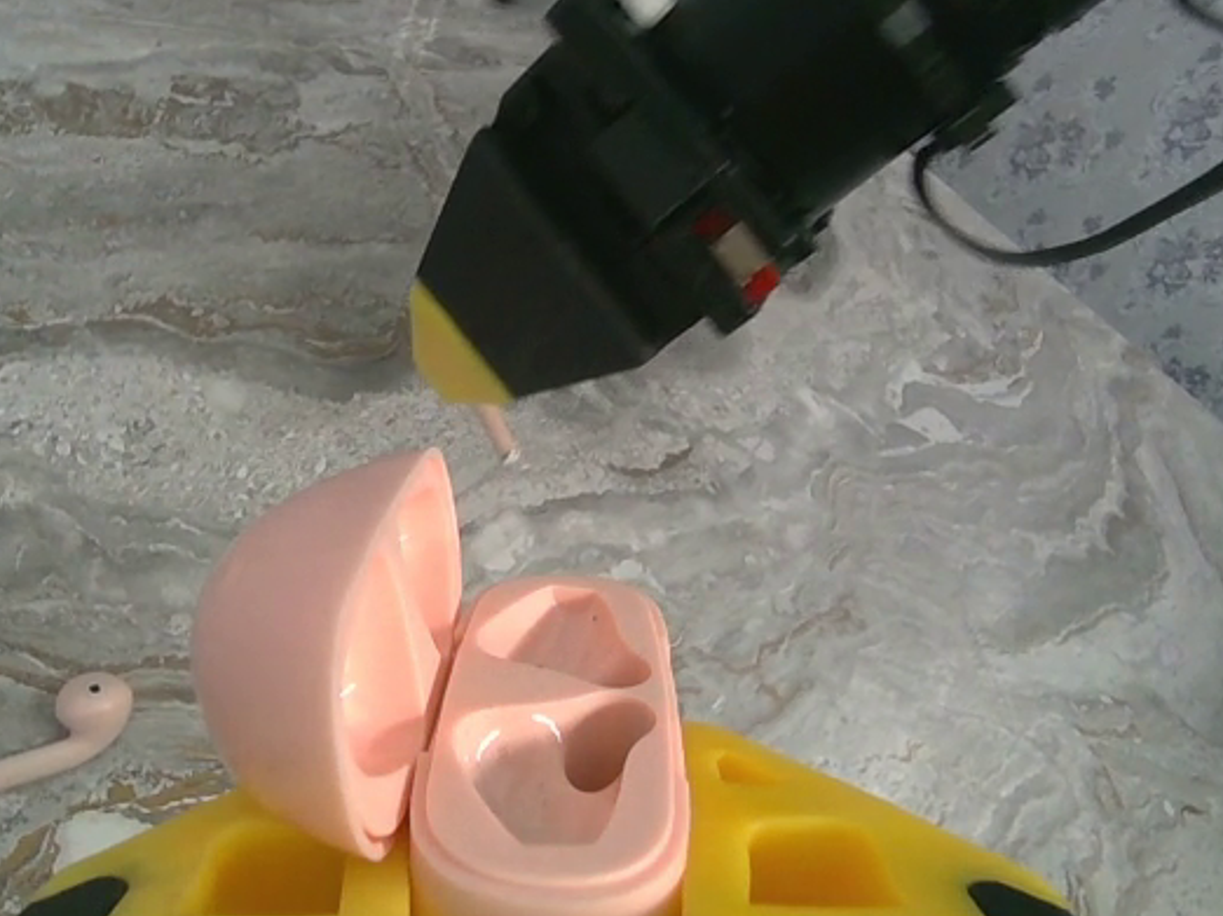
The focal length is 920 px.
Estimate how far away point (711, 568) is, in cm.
31.0
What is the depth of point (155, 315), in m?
0.277
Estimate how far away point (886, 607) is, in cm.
33.3
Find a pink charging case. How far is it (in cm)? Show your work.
Location: (554, 783)
Endpoints: (207, 727), (680, 727)
Span in pixels = 680 - 207 = 473 px
Physical span ≈ 3.6 cm
Distance from the camera = focal length * physical span / span in pixels = 920 * 3.6 / 473 = 7.0 cm
